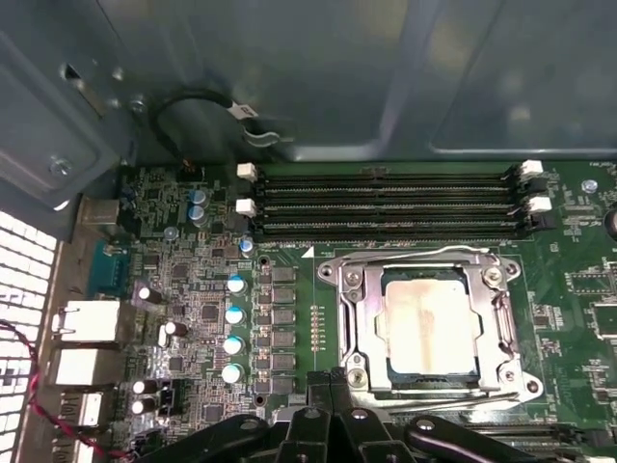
The silver cpu cover at (427, 341) — how wide is it in reality, in mm? No need to be exact. 83 millimetres
Work out how far the silver cpu cover at (427, 341) is from the camera's viewpoint. (in mm) No need to be exact. 175 millimetres
